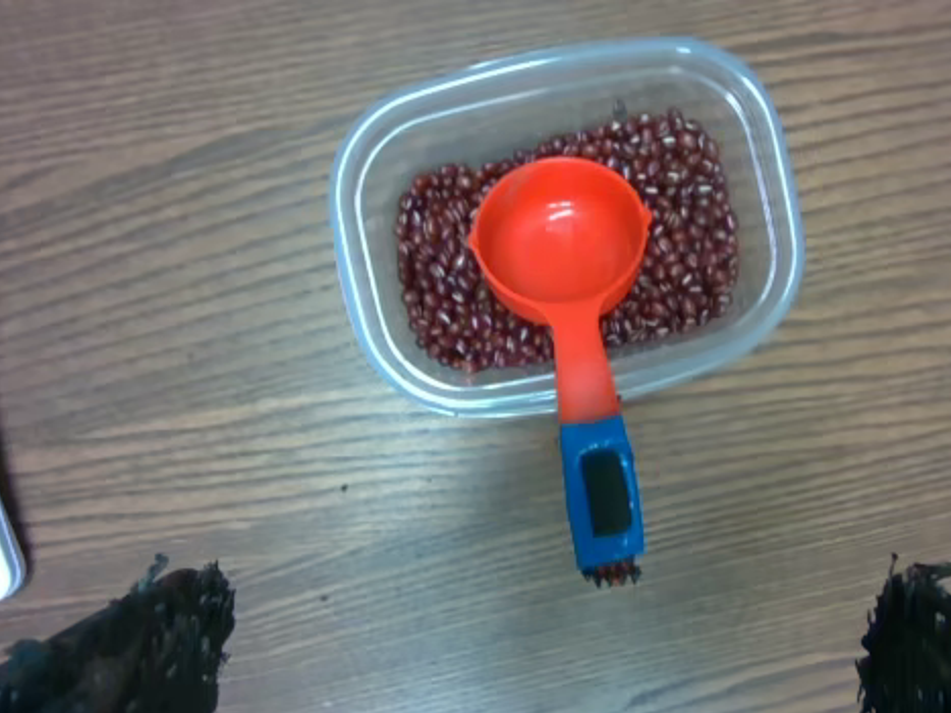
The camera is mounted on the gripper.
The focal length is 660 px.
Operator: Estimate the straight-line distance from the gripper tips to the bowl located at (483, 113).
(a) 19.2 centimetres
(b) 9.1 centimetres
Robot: (a) 19.2 centimetres
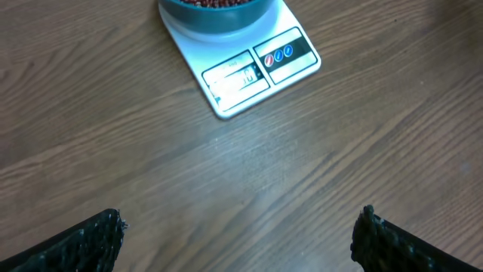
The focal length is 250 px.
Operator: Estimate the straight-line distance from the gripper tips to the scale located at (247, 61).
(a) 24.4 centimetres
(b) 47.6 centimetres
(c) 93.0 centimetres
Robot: (a) 24.4 centimetres
